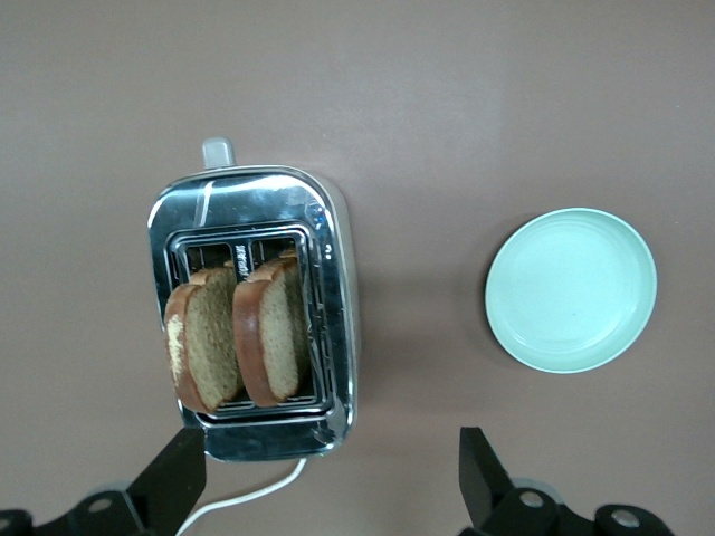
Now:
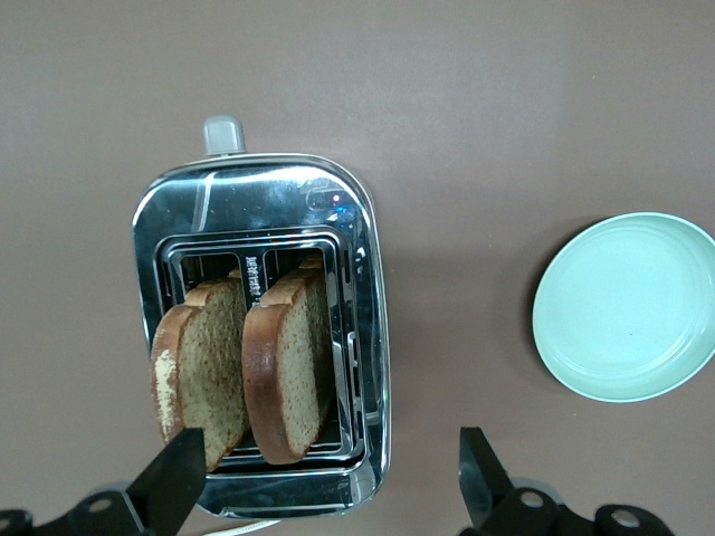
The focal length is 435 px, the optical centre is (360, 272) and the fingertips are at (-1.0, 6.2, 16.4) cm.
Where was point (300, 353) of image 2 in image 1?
[280, 320]
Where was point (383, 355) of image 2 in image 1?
[346, 323]
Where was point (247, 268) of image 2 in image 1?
[237, 254]
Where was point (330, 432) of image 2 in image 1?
[306, 390]
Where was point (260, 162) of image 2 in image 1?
[245, 172]
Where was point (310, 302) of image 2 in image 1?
[288, 282]
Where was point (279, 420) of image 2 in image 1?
[262, 367]
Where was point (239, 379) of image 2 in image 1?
[233, 345]
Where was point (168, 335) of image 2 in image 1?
[176, 304]
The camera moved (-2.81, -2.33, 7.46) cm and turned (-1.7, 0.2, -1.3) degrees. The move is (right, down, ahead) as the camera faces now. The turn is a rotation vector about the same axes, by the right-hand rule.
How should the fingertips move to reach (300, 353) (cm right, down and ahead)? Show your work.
Same point in image 1: (280, 320)
Lens distortion: small
Without the rotation = (280, 320) rotated by (1.7, -0.2, 1.3) degrees = (278, 305)
Disparity in y = 305 - 353 = -48 px
Pixels from centre = 305 - 272 = 33 px
Depth = (focal length * move down - pixels from centre * move ahead) / disparity = (435 * (-2.33) - 33 * 7.46) / (-48) = (-1013.55 - 246.18) / (-48) = -1259.73 / (-48) = 26.2 cm
Right of the camera = (x - centre x) * depth / focal length = (300 - 360) * 26.2 / 435 = -3.6 cm
Down from the camera = (y - centre y) * depth / focal length = (353 - 272) * 26.2 / 435 = 4.9 cm
From the fingertips = (right, down, depth) - fingertips = (-3.6, 4.9, 26.2) - (-1.0, 6.2, 16.4) = (-2.6, -1.3, 9.8) cm
Between the fingers? no
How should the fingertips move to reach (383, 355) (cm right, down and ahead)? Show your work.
Same point in image 1: (346, 323)
Lens distortion: small
Without the rotation = (346, 323) rotated by (1.7, -0.2, 1.3) degrees = (344, 310)
Disparity in y = 310 - 355 = -45 px
Pixels from centre = 310 - 272 = 38 px
Depth = (focal length * move down - pixels from centre * move ahead) / disparity = (435 * (-2.33) - 38 * 7.46) / (-45) = (-1013.55 - 283.48) / (-45) = -1297.03 / (-45) = 28.8 cm
Right of the camera = (x - centre x) * depth / focal length = (383 - 360) * 28.8 / 435 = 1.5 cm
Down from the camera = (y - centre y) * depth / focal length = (355 - 272) * 28.8 / 435 = 5.5 cm
From the fingertips = (right, down, depth) - fingertips = (1.5, 5.5, 28.8) - (-1.0, 6.2, 16.4) = (2.5, -0.7, 12.4) cm
Between the fingers? no
